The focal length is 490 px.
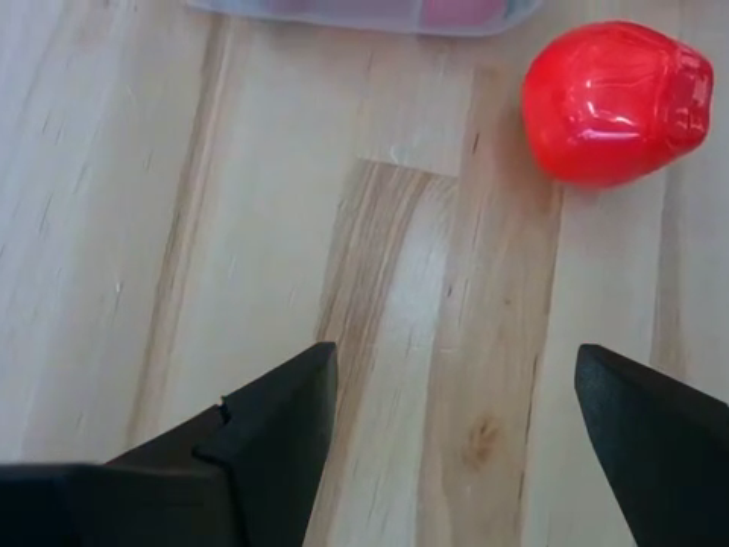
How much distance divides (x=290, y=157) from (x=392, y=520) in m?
0.139

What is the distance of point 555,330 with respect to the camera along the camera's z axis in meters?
0.187

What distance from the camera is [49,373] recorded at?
0.583 ft

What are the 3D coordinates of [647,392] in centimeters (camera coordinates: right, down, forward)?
(4.6, 1.9, 7.6)

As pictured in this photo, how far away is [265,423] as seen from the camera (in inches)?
2.75

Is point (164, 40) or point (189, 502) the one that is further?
point (164, 40)

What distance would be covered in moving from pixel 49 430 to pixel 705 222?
0.262 meters

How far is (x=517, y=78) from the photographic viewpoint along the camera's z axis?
198 mm

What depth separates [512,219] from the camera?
191mm

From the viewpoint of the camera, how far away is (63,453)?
0.574 ft

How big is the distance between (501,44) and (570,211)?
0.075 meters

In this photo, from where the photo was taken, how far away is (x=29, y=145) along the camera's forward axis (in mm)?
186

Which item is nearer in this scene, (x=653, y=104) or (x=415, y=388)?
(x=653, y=104)

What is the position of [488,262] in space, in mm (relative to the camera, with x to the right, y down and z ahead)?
(49, -4, 189)

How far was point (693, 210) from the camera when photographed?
0.195 m

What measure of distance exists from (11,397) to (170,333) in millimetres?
54

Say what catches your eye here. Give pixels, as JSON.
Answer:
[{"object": "pink ball", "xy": [459, 11]}]

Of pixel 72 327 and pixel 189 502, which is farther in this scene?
pixel 72 327
